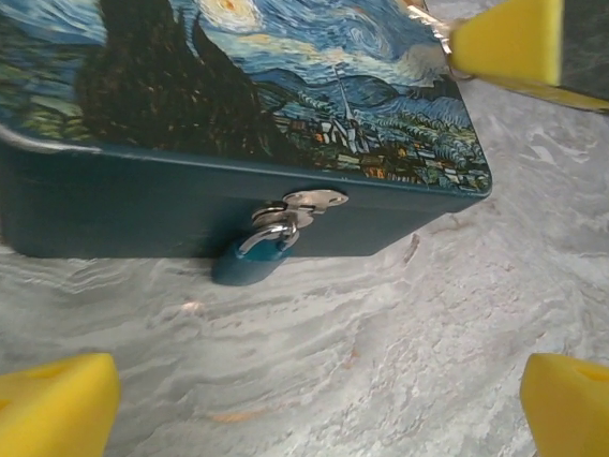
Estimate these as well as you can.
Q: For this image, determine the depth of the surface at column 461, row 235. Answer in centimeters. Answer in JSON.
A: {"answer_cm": 27.4}
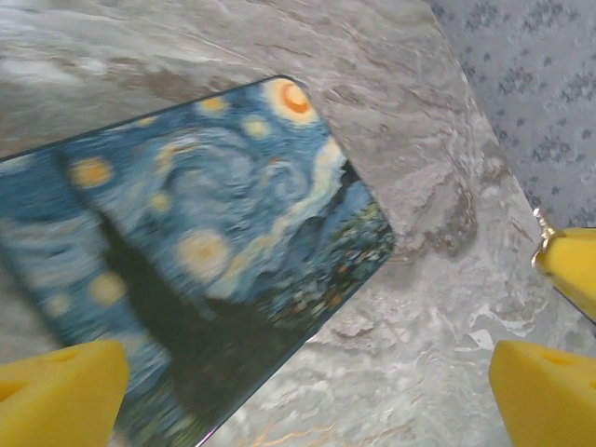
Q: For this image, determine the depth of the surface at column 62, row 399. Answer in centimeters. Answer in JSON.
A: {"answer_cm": 7.1}
